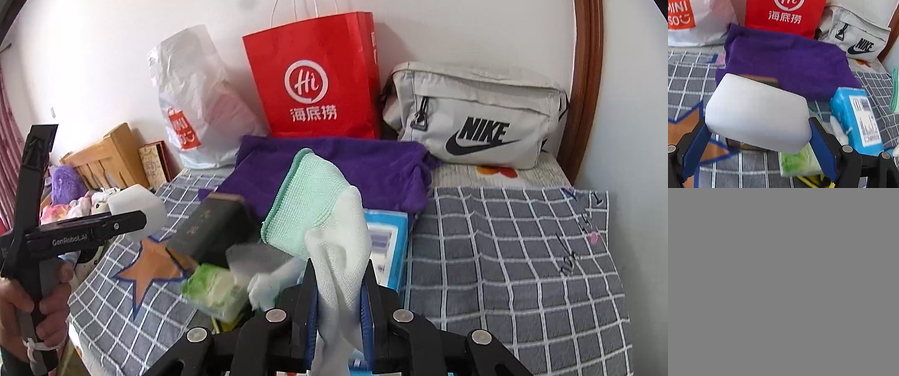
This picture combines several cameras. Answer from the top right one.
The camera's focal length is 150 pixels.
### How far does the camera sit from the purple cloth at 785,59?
40.2 cm

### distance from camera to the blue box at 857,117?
27.3 cm

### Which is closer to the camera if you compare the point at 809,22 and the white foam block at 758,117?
the white foam block at 758,117

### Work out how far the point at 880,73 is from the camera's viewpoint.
52.6 cm

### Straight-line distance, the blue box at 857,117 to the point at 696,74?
36.7 cm

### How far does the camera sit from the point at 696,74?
29.9 cm

